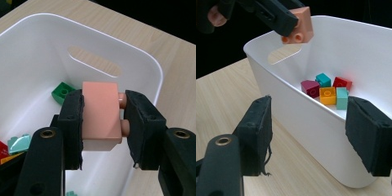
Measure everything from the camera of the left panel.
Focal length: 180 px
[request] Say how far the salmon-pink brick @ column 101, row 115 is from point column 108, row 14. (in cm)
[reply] Approx. 46.2 centimetres
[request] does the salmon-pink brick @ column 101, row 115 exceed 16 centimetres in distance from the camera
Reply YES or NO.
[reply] NO
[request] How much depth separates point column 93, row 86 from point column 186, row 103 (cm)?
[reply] Approx. 25.0 centimetres
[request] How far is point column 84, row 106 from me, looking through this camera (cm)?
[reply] Approx. 9.9 centimetres
